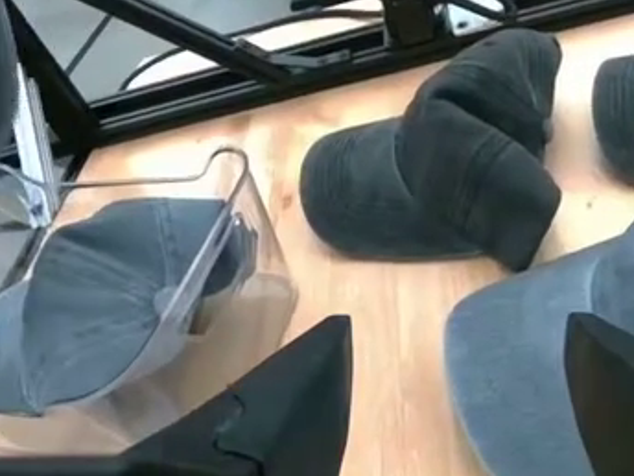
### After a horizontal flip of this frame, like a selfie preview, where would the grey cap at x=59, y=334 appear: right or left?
right

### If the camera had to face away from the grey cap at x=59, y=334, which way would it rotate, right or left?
right

